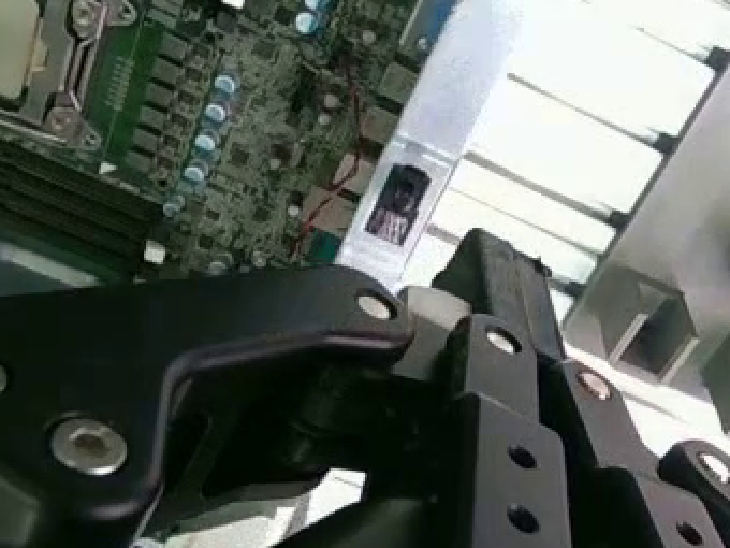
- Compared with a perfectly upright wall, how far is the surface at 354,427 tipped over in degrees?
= 60
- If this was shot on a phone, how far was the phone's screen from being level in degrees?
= 28
